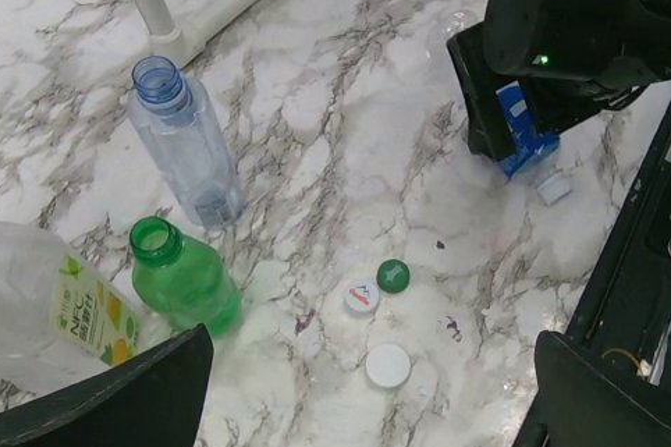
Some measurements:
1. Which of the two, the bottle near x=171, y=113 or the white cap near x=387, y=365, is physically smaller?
The white cap
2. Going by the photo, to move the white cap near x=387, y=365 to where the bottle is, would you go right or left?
Left
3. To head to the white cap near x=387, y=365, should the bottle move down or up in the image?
Down
